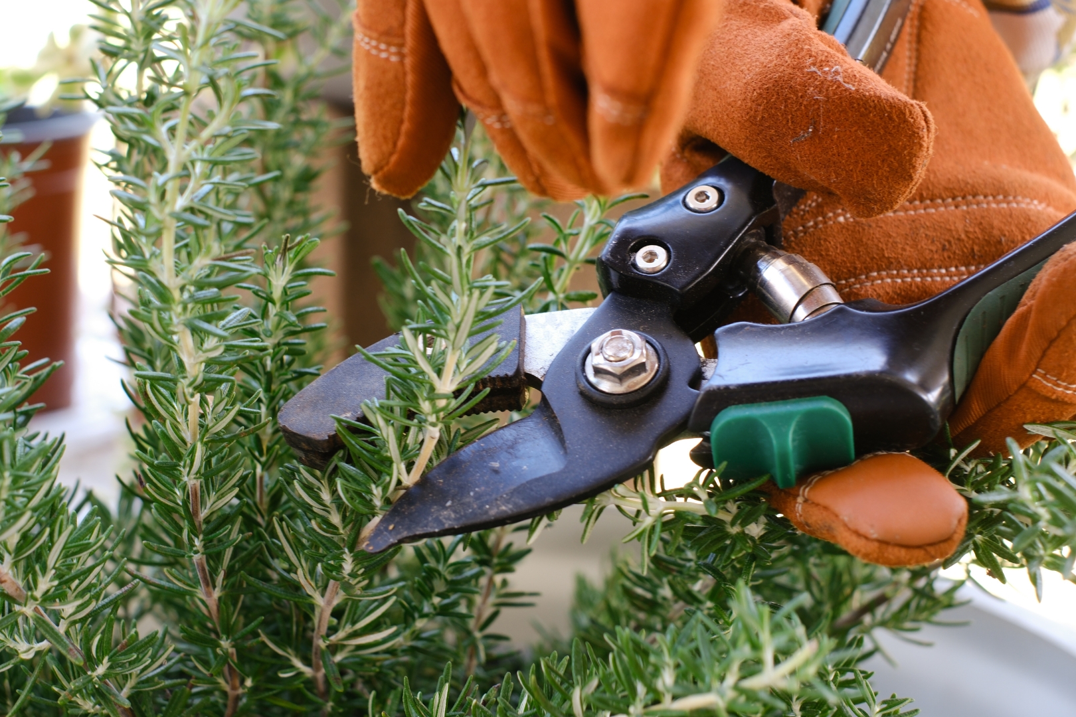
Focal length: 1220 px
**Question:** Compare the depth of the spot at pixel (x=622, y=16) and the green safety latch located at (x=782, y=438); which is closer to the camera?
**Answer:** the spot at pixel (x=622, y=16)

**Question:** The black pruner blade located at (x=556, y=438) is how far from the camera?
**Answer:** 26.6 cm

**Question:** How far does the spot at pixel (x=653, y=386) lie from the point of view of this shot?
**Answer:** 26.3 cm

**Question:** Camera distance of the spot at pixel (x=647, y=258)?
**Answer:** 28.1 cm

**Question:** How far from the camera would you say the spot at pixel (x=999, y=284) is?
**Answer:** 26.4 cm

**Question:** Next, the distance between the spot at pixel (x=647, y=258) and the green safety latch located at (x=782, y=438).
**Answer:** 5.7 cm

